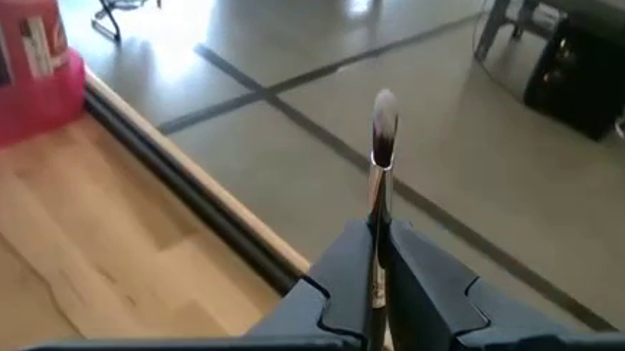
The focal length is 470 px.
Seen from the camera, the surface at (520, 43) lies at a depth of 297.5 cm.
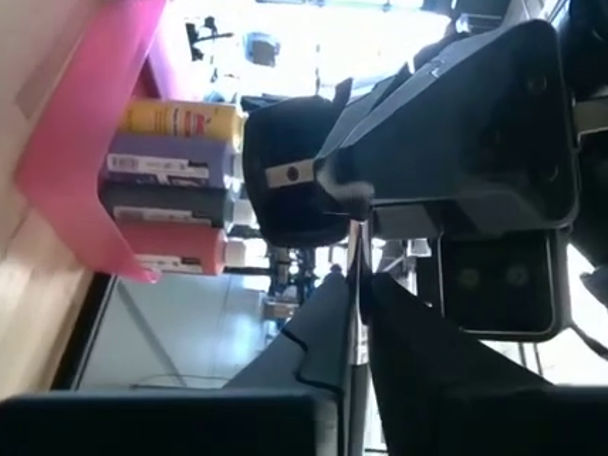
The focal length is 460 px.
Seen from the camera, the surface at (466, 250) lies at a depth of 18.3 cm.
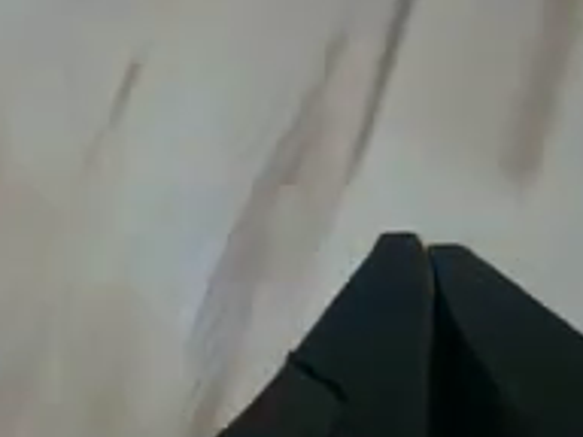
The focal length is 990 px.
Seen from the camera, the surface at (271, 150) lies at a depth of 22.5 cm.
